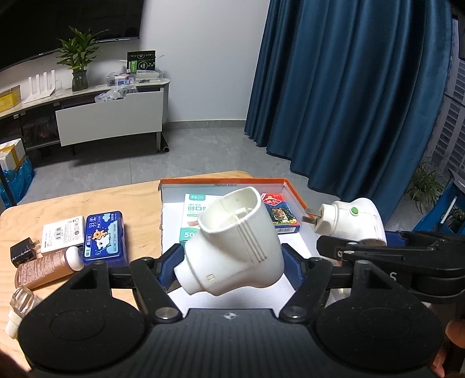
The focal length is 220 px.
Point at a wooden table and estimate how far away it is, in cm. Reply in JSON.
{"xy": [139, 203], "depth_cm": 35.9}
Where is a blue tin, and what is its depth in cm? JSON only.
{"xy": [105, 237], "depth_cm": 25.0}
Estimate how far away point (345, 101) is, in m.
0.902
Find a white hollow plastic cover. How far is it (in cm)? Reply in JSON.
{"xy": [235, 241], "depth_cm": 11.1}
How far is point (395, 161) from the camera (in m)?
0.735
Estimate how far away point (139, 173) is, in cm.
111.3
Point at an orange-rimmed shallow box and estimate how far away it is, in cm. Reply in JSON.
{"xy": [220, 181], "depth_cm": 36.9}
